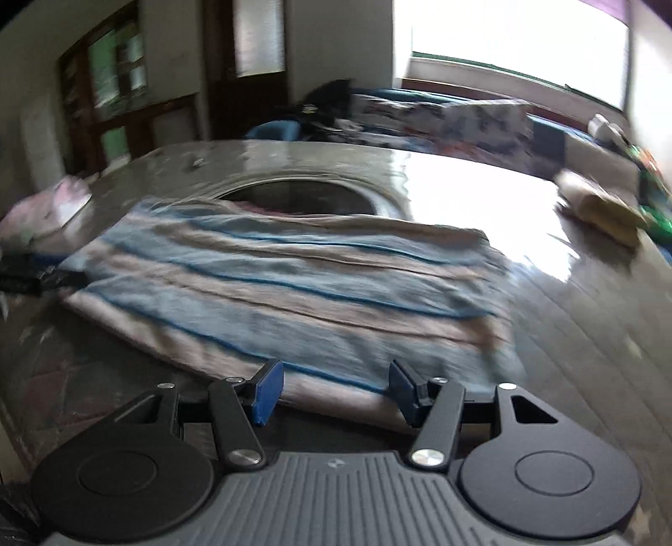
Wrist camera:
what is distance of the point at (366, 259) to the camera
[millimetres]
~254 mm
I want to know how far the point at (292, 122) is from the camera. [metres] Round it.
~1.51 m
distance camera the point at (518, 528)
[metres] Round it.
~0.03 m
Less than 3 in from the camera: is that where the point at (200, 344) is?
No
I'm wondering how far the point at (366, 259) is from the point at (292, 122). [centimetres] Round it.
~155 cm
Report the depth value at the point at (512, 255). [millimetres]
~284 mm
